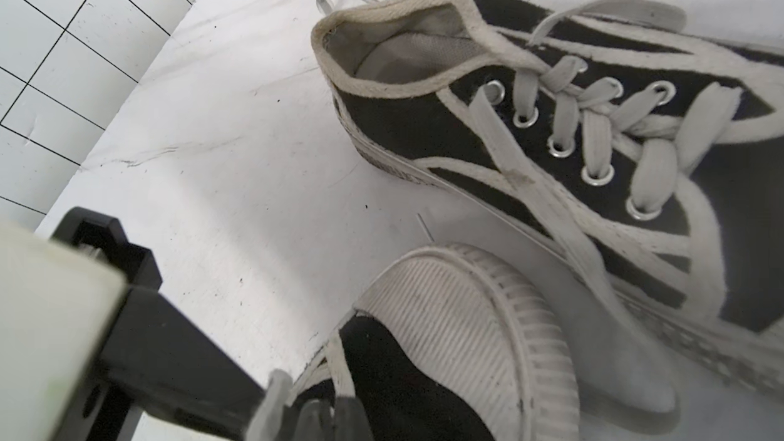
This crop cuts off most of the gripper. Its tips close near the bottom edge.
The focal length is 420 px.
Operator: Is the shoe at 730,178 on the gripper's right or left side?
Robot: right
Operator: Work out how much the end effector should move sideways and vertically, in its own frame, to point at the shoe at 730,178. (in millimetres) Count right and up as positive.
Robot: [114, 35]
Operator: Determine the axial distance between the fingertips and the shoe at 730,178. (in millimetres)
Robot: 47
